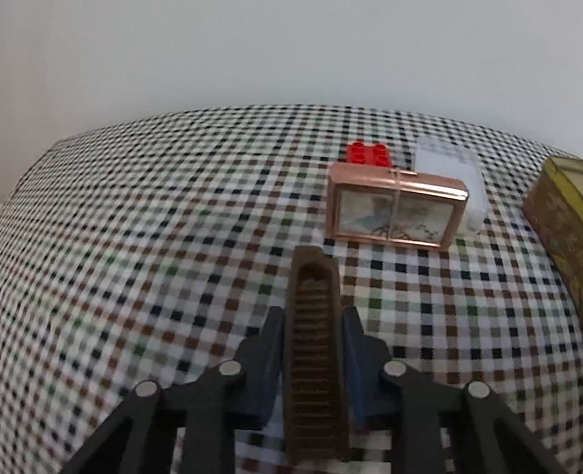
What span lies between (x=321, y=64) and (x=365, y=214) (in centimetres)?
21.8

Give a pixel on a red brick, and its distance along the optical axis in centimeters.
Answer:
(368, 154), 18.8 centimeters

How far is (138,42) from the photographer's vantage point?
0.253m

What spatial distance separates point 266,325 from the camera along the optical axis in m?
0.102

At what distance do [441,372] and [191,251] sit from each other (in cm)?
15.4

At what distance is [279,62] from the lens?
27.1 cm

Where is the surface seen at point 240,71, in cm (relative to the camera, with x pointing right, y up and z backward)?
(-6.3, 19.3, -28.4)

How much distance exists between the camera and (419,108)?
0.923ft

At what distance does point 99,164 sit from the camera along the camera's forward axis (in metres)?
0.252

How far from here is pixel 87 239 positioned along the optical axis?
178 mm

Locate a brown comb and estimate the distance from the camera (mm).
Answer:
(315, 358), 100 mm

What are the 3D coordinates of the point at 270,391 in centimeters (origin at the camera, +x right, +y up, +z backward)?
(-0.7, -4.7, -7.7)

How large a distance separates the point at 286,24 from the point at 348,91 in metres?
0.107

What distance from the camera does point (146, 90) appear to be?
306 millimetres

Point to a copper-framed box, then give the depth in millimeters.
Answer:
(392, 212), 141 millimeters

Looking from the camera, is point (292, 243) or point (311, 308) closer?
point (311, 308)

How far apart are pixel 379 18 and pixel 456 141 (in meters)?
0.155

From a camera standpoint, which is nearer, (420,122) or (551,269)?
(551,269)

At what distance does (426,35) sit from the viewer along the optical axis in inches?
8.46

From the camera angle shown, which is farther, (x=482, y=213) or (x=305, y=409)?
(x=482, y=213)

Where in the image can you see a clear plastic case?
[449,175]
